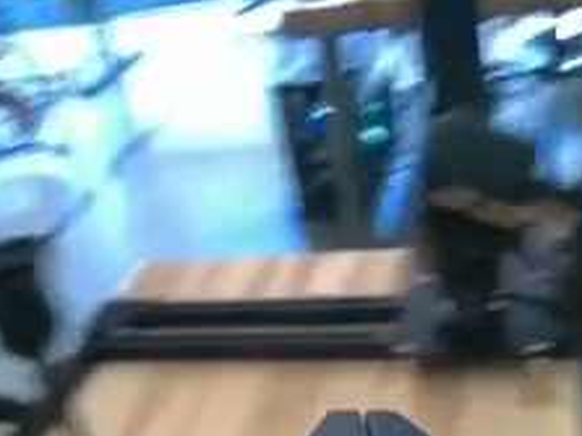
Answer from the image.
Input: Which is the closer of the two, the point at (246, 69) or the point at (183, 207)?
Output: Should be the point at (183, 207).
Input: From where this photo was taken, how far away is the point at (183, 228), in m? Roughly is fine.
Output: The point at (183, 228) sits about 3.4 m away.
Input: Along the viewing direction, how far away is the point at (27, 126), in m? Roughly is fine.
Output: The camera is 4.5 m from the point at (27, 126).
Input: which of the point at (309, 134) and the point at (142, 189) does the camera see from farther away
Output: I'd go with the point at (142, 189).
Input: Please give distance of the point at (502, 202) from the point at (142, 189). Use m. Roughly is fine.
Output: Somewhere around 3.6 m.
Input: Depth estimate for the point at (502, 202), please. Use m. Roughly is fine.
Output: Maybe 0.3 m.
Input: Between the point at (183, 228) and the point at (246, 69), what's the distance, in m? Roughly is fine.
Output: ~1.8 m
